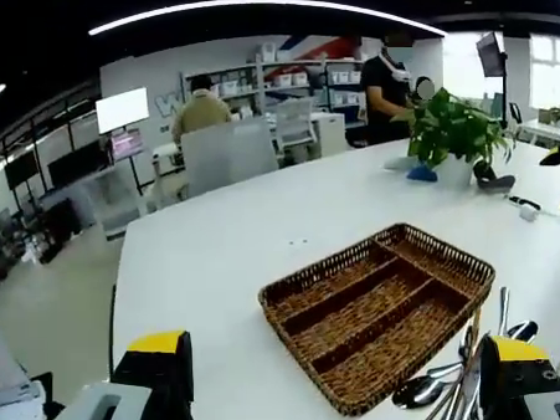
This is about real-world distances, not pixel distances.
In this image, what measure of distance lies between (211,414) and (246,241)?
45.1 cm

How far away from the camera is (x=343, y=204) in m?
0.779

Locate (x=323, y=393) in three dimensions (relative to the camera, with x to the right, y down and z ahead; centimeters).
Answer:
(4.3, 24.0, 28.1)

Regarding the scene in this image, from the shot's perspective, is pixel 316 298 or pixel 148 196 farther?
pixel 148 196

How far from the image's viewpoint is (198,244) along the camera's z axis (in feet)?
2.337

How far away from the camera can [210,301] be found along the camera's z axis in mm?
497

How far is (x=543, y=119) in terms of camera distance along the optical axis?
2130 millimetres

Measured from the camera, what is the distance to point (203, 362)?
363 mm

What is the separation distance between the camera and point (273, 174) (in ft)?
3.795

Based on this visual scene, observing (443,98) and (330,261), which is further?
(443,98)

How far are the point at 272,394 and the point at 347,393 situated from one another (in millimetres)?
101

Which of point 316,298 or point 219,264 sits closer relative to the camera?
point 316,298

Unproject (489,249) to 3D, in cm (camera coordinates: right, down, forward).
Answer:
(46.2, 9.1, 44.3)

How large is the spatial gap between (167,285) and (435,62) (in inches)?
241.74

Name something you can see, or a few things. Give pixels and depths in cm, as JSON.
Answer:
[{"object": "potted plant", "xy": [460, 131], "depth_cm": 60.7}, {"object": "empty brown wicker cutlery tray", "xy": [301, 285], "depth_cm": 46.8}, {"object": "white table", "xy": [239, 236], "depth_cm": 71.0}]

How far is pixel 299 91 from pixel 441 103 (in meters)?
4.511

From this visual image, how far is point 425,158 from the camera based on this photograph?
0.740 metres

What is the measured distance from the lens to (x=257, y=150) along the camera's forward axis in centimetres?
124.9
